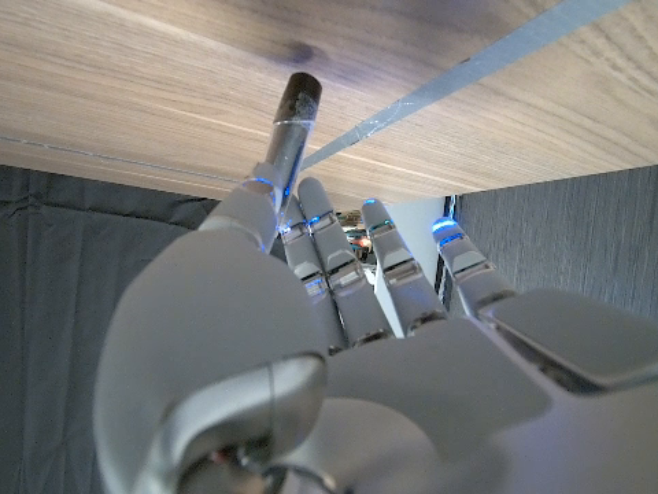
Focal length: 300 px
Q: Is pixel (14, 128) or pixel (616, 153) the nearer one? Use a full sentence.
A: Looking at pixel (14, 128) and pixel (616, 153), what sits nearer the lens is pixel (616, 153).
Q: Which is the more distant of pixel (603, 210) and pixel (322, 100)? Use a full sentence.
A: Given pixel (603, 210) and pixel (322, 100), the farther one from the lens is pixel (603, 210).
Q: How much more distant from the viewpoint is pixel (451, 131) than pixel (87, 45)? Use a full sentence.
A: The distance from the camera to pixel (451, 131) exceeds that to pixel (87, 45) by 7.6 centimeters.
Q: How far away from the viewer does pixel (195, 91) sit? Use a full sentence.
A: The estimated depth of pixel (195, 91) from the camera is 20.9 centimeters.
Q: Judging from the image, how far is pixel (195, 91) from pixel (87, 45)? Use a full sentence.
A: Measured point to point, pixel (195, 91) and pixel (87, 45) are 6.3 centimeters apart.
